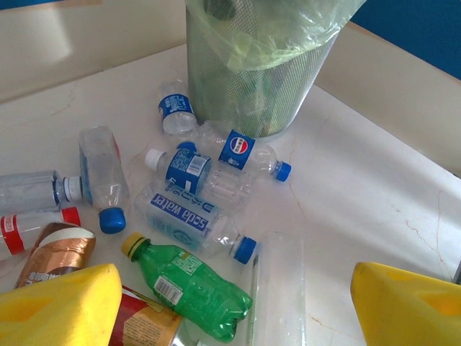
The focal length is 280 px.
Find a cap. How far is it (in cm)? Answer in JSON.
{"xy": [112, 223], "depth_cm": 34.6}
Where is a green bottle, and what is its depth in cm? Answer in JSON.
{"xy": [188, 286], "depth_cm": 29.4}
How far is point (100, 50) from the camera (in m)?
0.576
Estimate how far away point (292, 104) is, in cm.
46.6
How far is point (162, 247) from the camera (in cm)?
32.6
